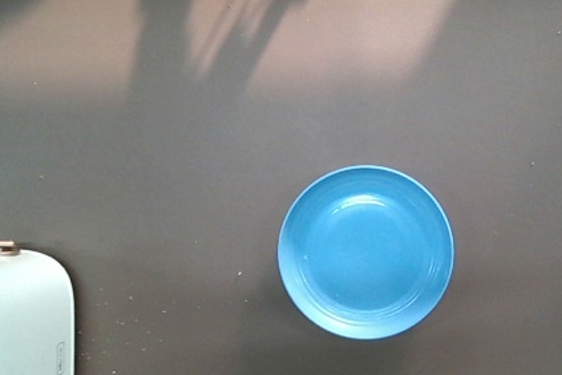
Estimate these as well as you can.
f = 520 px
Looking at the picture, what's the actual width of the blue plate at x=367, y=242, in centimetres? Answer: 19.9
